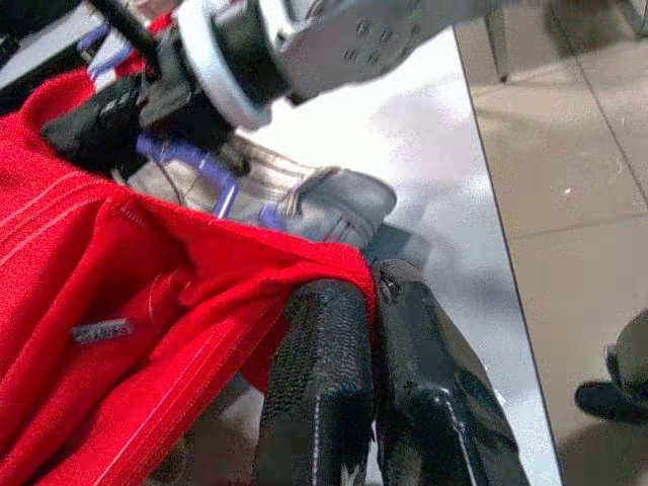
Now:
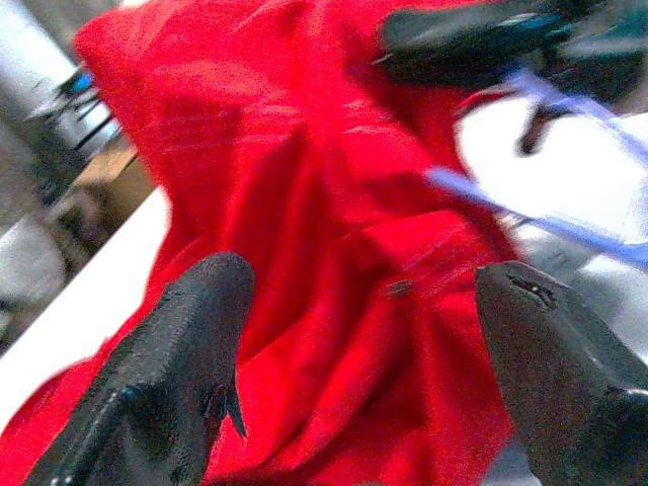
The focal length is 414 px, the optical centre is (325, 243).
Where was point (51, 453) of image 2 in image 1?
on the gripper
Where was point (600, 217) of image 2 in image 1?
[398, 141]
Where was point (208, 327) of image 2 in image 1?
on the gripper
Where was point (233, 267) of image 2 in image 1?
on the gripper
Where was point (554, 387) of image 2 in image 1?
on the gripper
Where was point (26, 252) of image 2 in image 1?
out of view
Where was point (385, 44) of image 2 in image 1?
out of view
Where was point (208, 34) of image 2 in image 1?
out of view
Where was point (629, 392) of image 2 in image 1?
on the gripper
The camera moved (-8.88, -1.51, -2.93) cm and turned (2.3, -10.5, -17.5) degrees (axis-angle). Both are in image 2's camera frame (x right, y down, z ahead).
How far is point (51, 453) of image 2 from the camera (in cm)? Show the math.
In image 1: it moves with the camera, so can't triangulate
Depth by eye ≈ 5.2 cm
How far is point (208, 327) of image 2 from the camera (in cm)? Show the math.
In image 1: it moves with the camera, so can't triangulate
Depth by eye ≈ 7.3 cm
